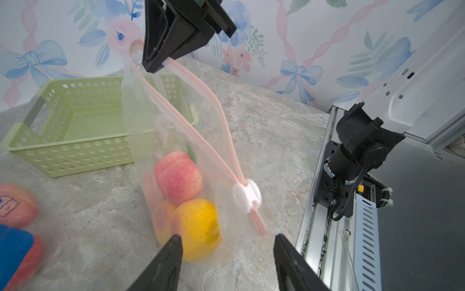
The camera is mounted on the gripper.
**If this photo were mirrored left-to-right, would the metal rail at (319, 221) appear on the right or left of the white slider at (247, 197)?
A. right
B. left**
B

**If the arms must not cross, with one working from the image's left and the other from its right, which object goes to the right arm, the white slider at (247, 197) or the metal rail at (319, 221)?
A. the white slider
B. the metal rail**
B

